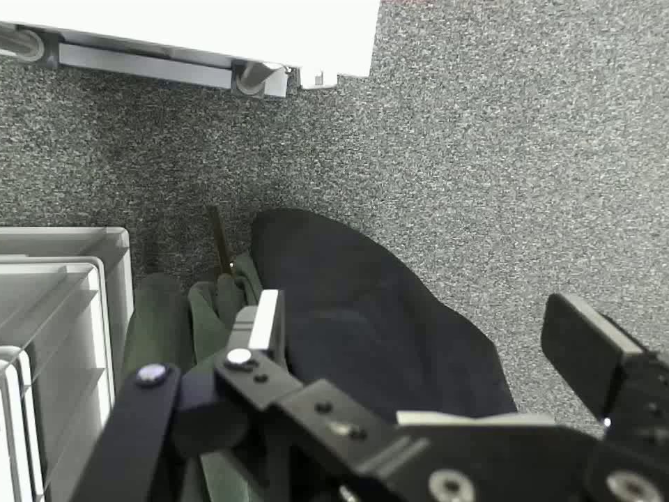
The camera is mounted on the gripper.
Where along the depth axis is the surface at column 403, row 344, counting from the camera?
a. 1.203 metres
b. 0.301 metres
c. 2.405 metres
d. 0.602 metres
d.
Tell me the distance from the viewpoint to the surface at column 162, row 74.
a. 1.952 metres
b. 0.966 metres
b.
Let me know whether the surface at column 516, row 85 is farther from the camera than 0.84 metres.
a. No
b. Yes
b.
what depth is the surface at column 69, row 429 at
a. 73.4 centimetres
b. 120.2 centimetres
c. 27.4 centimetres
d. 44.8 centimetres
a.
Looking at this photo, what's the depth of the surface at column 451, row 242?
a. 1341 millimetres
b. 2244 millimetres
a.
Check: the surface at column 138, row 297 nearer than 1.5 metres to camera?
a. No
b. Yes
b.
